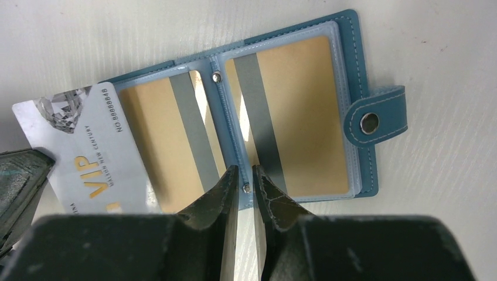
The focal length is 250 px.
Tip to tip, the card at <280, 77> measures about 85 millimetres.
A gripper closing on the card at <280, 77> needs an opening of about 53 millimetres.
